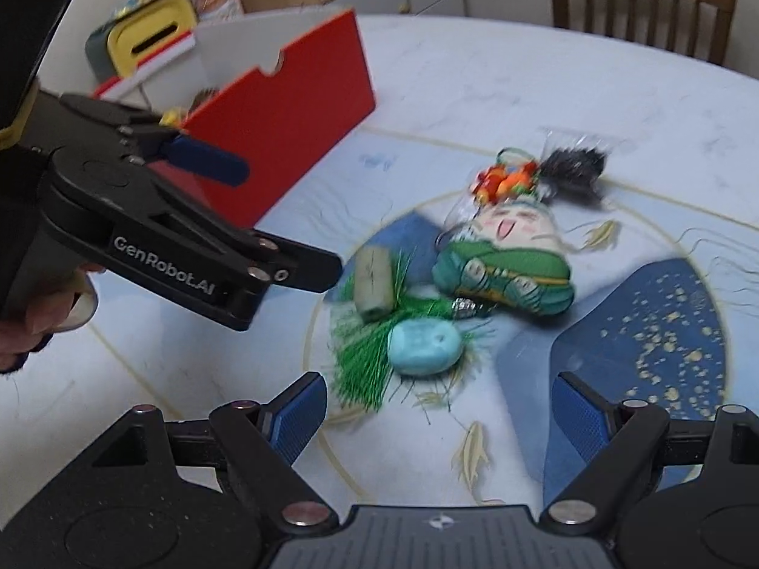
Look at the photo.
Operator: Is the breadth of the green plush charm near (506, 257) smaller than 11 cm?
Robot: Yes
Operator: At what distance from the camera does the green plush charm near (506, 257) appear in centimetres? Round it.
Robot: 23 cm
